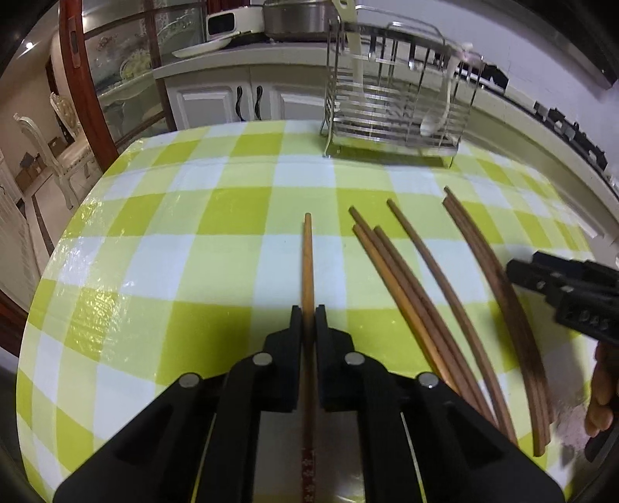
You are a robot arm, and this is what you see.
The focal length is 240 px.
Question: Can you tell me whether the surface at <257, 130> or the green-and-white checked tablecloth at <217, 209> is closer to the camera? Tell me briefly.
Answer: The green-and-white checked tablecloth at <217, 209> is nearer the lens.

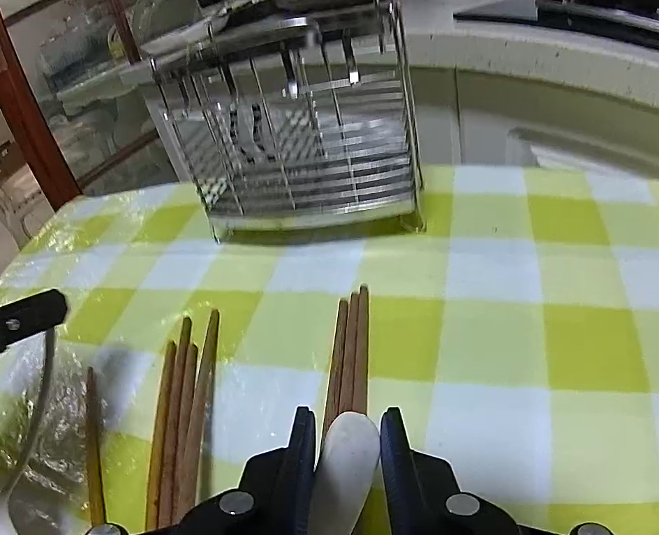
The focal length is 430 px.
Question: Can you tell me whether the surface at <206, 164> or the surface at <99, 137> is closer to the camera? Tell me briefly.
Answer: The surface at <206, 164> is nearer the lens.

